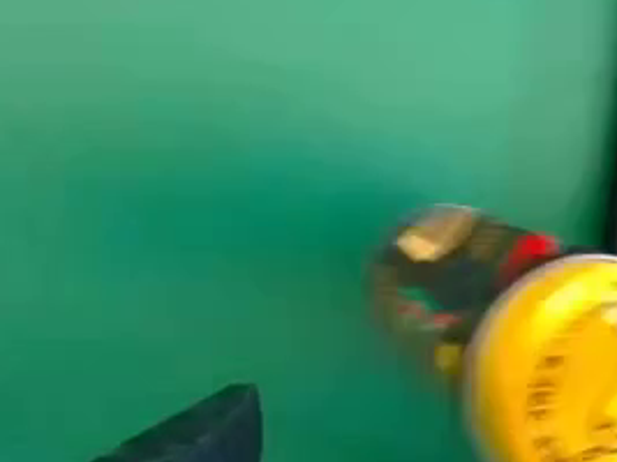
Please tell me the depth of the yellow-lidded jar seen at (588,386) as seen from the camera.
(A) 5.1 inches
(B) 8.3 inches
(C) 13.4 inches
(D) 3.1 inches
A
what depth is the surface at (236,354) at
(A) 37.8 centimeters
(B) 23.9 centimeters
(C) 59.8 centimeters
B
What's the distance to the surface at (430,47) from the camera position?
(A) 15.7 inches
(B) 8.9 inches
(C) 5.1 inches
B
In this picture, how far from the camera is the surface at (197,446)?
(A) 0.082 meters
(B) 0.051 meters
A
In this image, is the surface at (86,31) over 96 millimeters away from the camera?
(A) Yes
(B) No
A
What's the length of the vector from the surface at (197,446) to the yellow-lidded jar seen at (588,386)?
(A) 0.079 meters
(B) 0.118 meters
A
